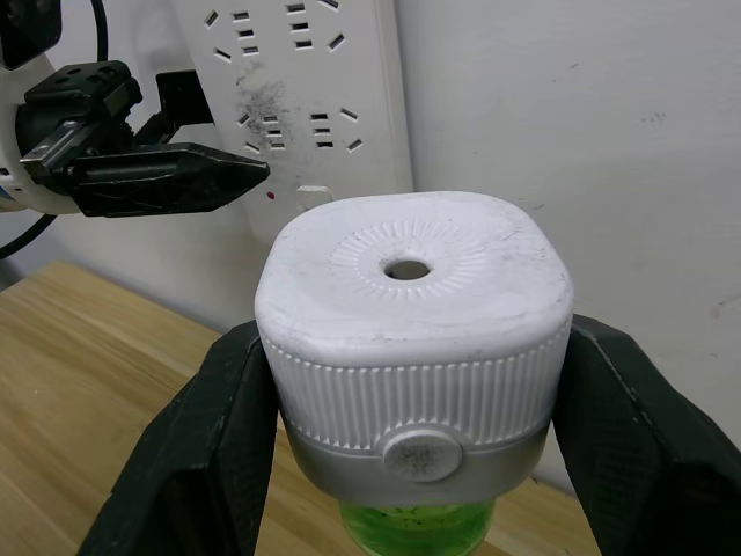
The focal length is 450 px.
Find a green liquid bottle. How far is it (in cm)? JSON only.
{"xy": [417, 528], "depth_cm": 8.9}
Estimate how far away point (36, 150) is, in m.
0.180
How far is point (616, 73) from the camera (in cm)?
15.1
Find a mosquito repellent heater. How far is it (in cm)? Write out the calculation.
Location: (411, 312)
Edge pixels: (272, 373), (560, 373)
Apparent size = 560 − 272 = 288 px
Actual size ≈ 4.9 cm
Distance from the camera = focal length × actual size ÷ apparent size = 450 × 4.9 ÷ 288 = 7.7 cm
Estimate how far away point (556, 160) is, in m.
0.180
